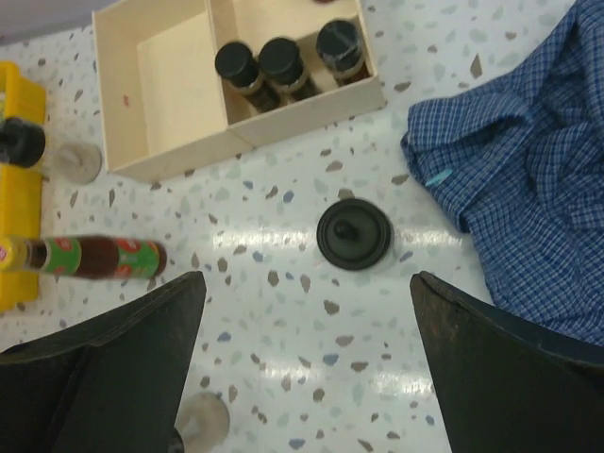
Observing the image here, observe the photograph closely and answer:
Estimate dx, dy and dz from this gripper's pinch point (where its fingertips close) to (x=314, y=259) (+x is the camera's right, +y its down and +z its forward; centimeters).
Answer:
(0.8, 1.3, 28.2)

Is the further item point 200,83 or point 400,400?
point 200,83

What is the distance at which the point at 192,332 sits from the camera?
13.3 cm

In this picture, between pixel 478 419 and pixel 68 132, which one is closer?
pixel 478 419

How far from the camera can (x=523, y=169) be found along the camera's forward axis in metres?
0.352

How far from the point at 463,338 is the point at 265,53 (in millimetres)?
336

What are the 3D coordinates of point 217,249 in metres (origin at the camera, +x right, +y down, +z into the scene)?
(-0.117, 0.022, 0.472)

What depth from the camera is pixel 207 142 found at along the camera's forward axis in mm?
423

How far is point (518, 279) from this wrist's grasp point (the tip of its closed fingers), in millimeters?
258

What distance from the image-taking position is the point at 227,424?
0.438 m

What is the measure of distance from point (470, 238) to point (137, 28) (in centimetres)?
51.9

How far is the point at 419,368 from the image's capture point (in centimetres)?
38.3

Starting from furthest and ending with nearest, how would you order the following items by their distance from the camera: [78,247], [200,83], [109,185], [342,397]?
[109,185] → [200,83] → [342,397] → [78,247]

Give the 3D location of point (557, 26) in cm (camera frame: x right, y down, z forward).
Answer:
(22.4, -18.5, 33.1)

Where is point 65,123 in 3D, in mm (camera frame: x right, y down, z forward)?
(-387, -173, 582)

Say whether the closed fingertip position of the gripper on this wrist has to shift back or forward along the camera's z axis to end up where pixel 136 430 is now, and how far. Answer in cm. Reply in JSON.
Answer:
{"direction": "back", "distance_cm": 5.8}

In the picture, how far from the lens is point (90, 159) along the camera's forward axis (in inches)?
20.88

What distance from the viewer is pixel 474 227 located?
1.079 feet

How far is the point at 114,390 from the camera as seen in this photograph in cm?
8.1

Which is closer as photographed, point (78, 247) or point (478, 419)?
point (478, 419)

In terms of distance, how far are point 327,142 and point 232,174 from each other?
0.128m

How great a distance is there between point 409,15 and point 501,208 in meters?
0.255

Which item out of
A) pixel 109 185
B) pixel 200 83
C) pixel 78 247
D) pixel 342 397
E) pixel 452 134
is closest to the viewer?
pixel 452 134

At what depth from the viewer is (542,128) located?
34.3cm

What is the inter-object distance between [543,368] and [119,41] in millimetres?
616

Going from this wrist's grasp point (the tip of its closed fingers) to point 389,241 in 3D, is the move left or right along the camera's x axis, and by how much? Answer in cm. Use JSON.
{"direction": "right", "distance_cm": 6.6}

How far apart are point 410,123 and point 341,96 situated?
75 mm
